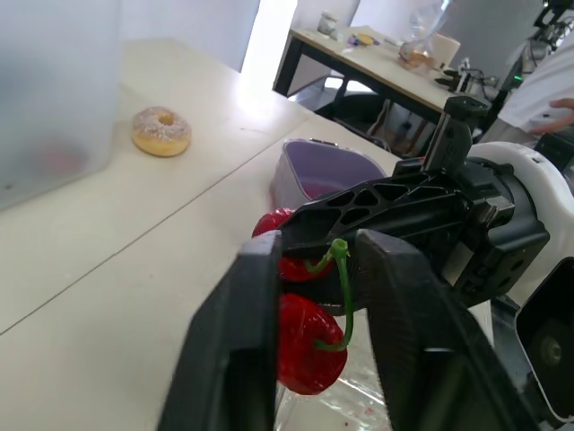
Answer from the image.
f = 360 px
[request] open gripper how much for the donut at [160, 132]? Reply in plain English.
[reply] Around 0.073 metres across.
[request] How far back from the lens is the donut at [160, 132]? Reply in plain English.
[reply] The depth is 0.441 metres.
